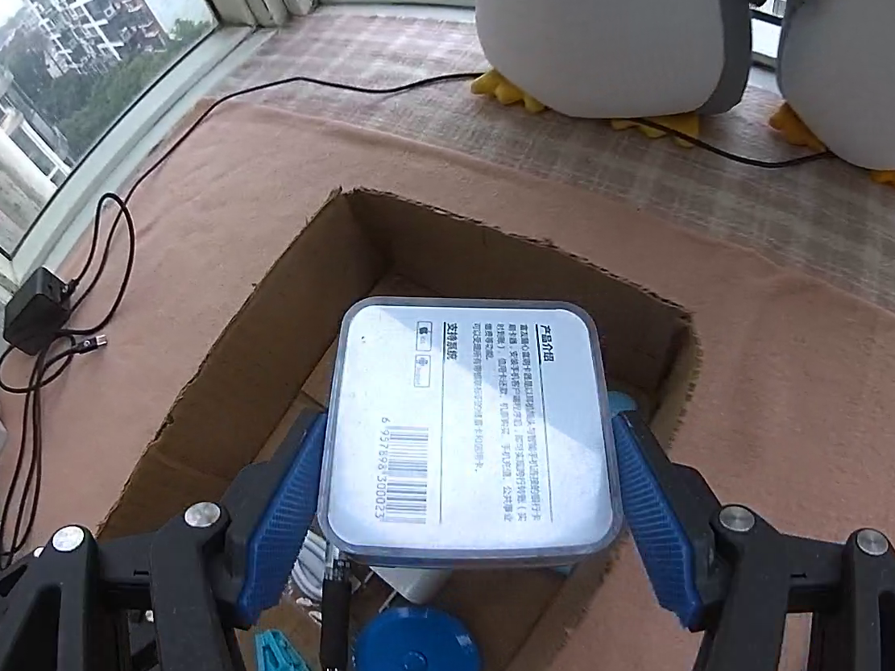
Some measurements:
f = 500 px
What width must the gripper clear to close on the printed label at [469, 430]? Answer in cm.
6.1 cm.
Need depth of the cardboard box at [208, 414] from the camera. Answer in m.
0.196 m.
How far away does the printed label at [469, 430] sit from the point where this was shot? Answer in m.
0.104 m.
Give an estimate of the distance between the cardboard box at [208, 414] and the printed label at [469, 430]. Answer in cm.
15.0 cm.
